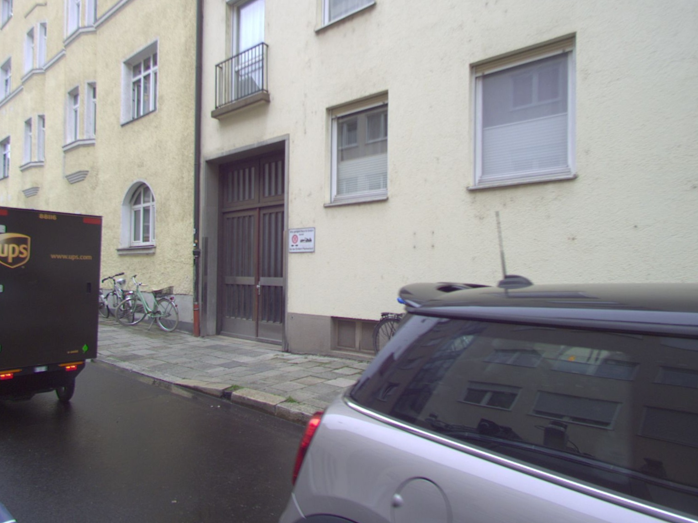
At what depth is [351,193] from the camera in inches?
279

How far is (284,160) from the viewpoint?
27.6 feet

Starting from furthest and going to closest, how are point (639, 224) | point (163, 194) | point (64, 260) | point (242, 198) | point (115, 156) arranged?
point (115, 156) → point (163, 194) → point (242, 198) → point (639, 224) → point (64, 260)

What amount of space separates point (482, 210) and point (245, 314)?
18.0ft

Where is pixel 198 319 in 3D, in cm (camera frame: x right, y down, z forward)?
(-310, 117, 927)

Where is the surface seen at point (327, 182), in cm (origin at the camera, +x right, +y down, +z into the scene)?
(-35, -122, 725)

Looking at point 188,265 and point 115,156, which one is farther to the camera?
point 115,156

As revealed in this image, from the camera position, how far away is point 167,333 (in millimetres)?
9614

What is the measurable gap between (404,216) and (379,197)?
2.06ft

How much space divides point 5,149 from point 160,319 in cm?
1560

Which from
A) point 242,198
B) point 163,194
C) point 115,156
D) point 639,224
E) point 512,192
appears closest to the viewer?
point 639,224

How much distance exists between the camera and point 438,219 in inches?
233

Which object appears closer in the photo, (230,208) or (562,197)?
(562,197)

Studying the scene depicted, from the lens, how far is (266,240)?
28.7 ft

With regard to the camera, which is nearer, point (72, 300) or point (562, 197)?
point (72, 300)

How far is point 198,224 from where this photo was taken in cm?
932

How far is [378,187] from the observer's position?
6.85m

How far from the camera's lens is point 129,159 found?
37.4 feet

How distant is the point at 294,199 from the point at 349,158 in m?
1.13

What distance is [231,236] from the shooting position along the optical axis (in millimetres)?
9450

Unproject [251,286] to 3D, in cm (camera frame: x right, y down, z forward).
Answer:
(-190, 46, 881)

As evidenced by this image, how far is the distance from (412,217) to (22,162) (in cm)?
1754

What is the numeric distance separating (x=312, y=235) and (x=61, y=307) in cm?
387
